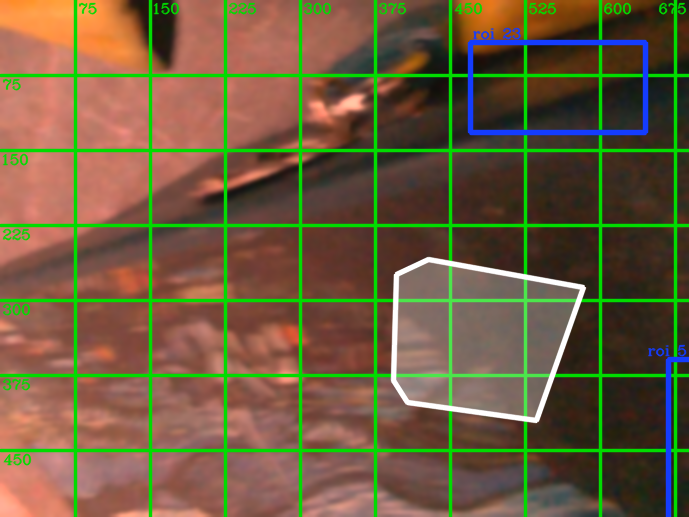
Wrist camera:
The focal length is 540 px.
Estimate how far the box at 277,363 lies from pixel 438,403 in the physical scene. approx. 0.021 m
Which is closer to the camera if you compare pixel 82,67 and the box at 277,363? the box at 277,363
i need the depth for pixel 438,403 approx. 0.065 m
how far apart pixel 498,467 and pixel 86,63 approx. 0.151 m
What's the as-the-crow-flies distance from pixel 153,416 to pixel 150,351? approx. 0.015 m
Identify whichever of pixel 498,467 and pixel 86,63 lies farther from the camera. pixel 86,63
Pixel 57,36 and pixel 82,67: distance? approx. 0.090 m
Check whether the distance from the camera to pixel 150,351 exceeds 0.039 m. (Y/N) Y
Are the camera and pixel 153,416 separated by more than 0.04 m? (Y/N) Y
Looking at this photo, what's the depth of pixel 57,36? approx. 0.074 m
